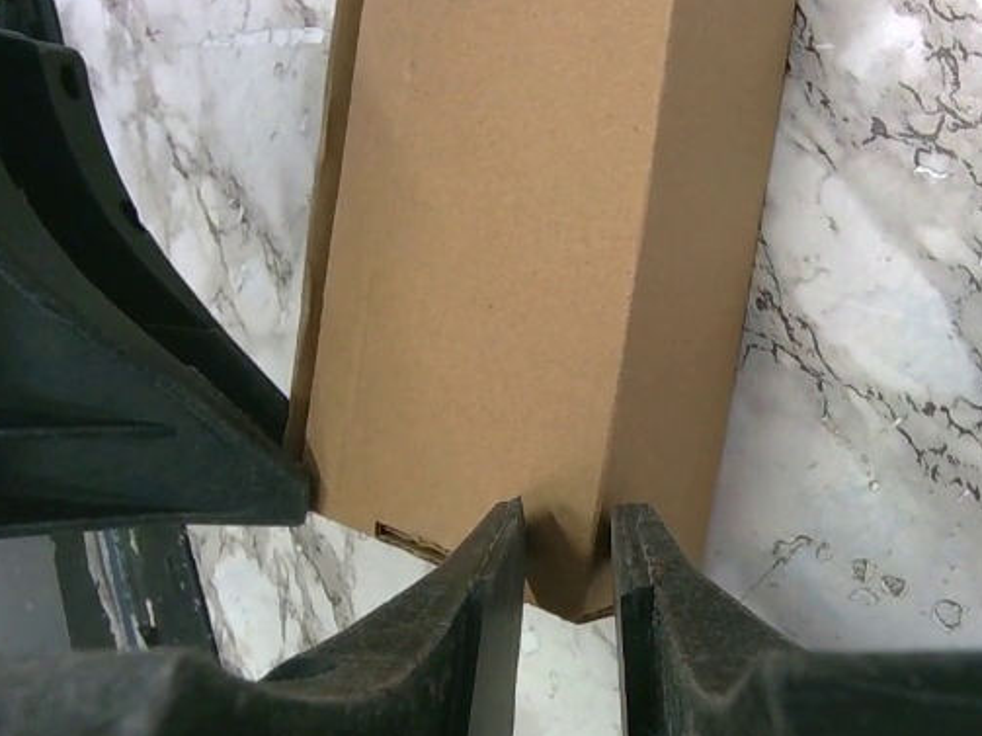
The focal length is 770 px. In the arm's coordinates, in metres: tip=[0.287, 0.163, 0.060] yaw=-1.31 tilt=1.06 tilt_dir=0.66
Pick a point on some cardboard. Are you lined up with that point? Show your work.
Cardboard: at (551, 120)
Where the gripper would land, going straight down: (569, 515)
Offset right in the picture: about 0.001 m
Offset up in the picture: about 0.076 m
Picture right, in the arm's axes = (cos(yaw), sin(yaw)) = (cos(-1.31), sin(-1.31)) = (0.258, -0.966)
Picture up, in the arm's axes = (-sin(yaw), cos(yaw)) = (0.966, 0.258)
Move = offset right * picture right + offset up * picture up = 0.001 * (0.258, -0.966) + 0.076 * (0.966, 0.258) = (0.074, 0.019) m
Goal = tip + move = (0.287, 0.163) + (0.074, 0.019) = (0.361, 0.182) m
Length of the move = sqrt(0.074^2 + 0.019^2) = 0.076 m
Lined up (within 0.02 m)? 0.076 >= 0.02, so no
